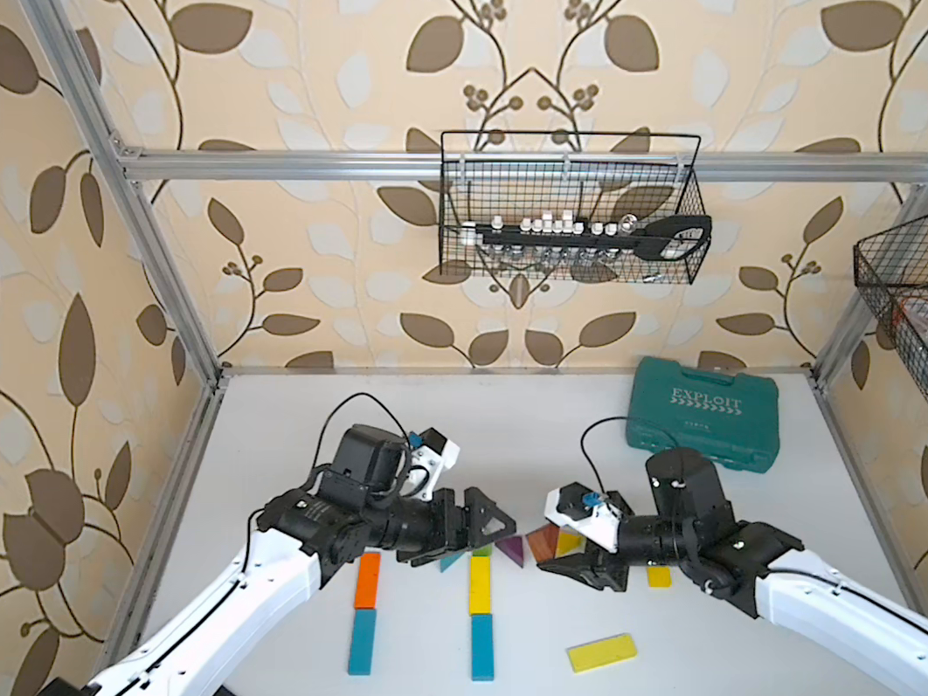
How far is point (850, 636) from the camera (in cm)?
51.0
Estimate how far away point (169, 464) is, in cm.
115.8
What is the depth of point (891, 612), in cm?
50.8
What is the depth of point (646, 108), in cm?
88.3
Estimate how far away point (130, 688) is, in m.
0.429
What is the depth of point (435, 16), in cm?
80.0
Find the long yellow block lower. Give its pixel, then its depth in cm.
(605, 651), 89.1 cm
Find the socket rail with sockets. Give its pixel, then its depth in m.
(555, 236), 0.836 m
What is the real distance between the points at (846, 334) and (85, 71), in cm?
127.2
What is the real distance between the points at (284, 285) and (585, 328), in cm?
54.4
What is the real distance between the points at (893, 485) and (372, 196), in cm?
97.1
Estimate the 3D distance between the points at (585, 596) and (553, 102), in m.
0.660
